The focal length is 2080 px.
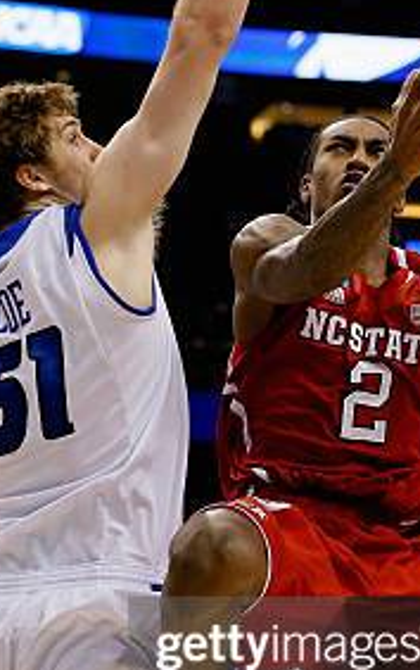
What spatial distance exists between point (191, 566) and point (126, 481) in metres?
0.26

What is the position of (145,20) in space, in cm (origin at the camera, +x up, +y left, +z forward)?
(365, 74, 2443)

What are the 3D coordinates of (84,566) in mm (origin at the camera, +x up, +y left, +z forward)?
(-463, 252, 4164)

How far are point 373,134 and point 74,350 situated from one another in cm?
125

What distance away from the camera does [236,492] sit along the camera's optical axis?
494cm

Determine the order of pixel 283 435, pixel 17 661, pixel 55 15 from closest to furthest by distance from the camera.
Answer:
1. pixel 17 661
2. pixel 283 435
3. pixel 55 15

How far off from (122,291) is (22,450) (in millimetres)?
394

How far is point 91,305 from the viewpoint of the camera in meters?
4.17

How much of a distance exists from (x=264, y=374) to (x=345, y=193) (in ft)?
1.62

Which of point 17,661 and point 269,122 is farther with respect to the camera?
point 269,122

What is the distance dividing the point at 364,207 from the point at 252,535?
0.75 m

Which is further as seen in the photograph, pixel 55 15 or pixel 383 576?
pixel 55 15

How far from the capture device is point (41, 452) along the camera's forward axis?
423 centimetres

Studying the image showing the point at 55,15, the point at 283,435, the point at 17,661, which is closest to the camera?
the point at 17,661

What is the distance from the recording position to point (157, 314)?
427 cm

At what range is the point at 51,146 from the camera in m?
4.49

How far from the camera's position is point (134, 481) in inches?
165

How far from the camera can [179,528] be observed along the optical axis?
4396mm

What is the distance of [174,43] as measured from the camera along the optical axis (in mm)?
4090

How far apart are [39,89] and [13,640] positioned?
121cm

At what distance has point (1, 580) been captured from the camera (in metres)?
4.25

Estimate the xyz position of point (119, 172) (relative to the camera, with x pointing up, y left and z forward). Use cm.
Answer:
(32, 18, 409)

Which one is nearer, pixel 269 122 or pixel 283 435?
pixel 283 435
